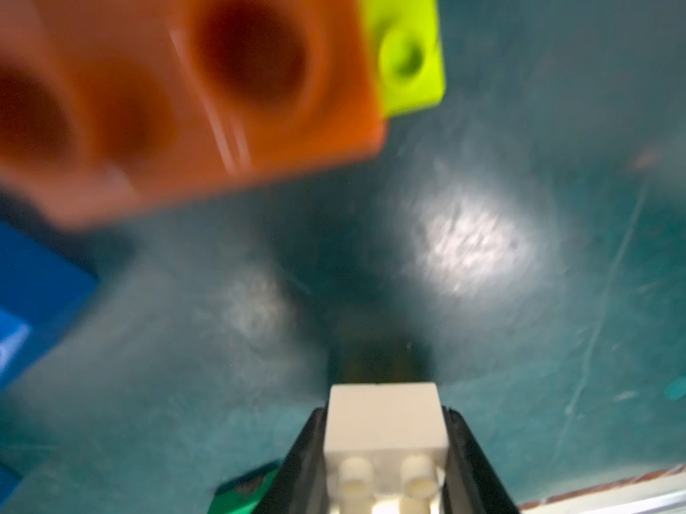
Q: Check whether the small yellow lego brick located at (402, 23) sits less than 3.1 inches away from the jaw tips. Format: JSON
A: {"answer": false}
